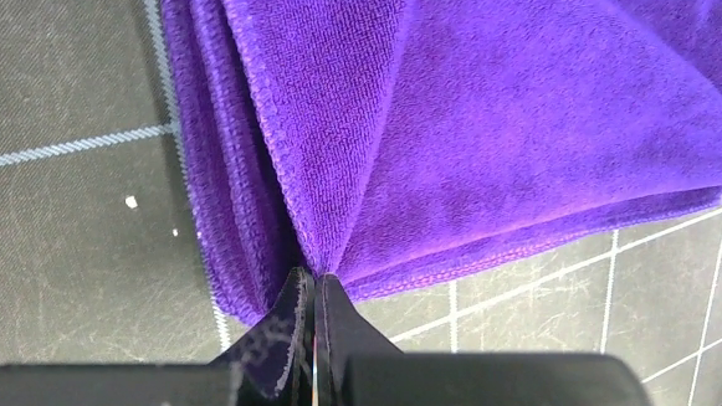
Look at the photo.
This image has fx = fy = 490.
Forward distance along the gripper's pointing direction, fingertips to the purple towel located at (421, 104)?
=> Counting only the direction the gripper points, the purple towel located at (421, 104) is ahead of the jaw tips by 6.4 cm.
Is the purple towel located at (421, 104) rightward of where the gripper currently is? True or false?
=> True.
